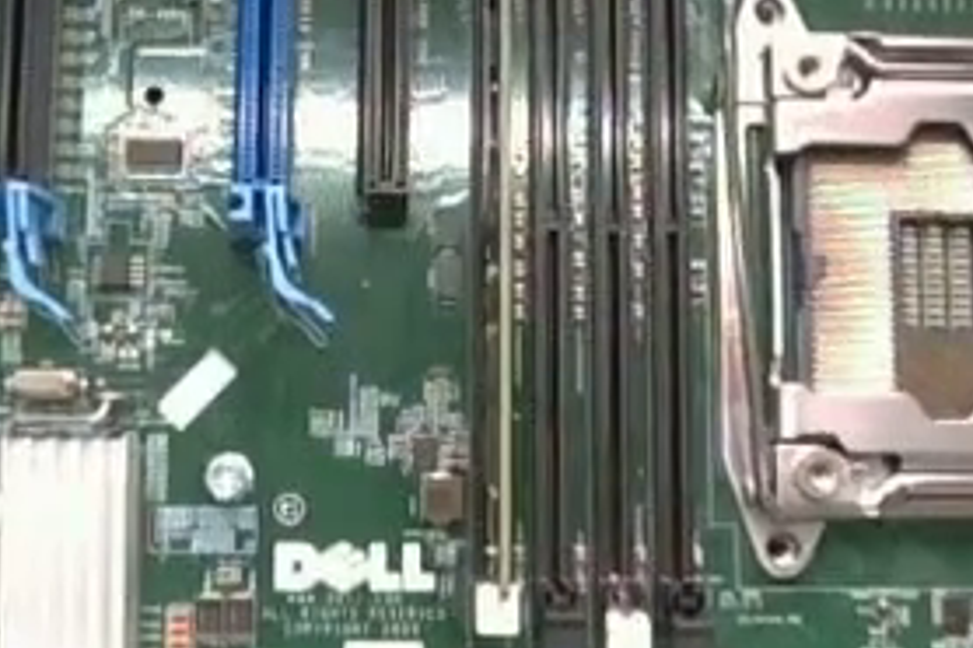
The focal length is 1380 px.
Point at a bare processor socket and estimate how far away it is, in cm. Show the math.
Location: (929, 288)
Endpoints: (937, 41), (942, 518)
Size in the image = sqrt((942 - 937)^2 + (518 - 41)^2) = 477 px
Physical size ≈ 8.4 cm
Distance = focal length * physical size / size in the image = 1380 * 8.4 / 477 = 24.3 cm
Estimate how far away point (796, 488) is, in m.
0.231
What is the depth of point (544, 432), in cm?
23.1
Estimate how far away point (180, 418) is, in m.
0.232
